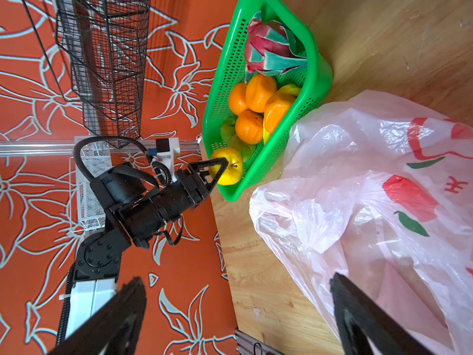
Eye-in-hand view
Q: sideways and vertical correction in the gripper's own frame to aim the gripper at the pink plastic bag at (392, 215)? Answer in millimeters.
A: Move 157mm to the right and 40mm down.
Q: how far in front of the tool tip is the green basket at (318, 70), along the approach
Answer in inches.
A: That'd be 9in.
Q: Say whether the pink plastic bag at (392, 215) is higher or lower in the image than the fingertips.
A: The pink plastic bag at (392, 215) is higher in the image.
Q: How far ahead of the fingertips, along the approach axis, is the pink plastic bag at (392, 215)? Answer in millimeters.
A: Approximately 97mm.
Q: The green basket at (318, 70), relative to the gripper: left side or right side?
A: Hmm, right.
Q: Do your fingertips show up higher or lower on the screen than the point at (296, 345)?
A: The fingertips are higher in the photo.
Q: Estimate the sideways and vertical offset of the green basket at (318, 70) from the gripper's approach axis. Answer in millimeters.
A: It's 108mm to the right and 81mm up in the gripper's frame.
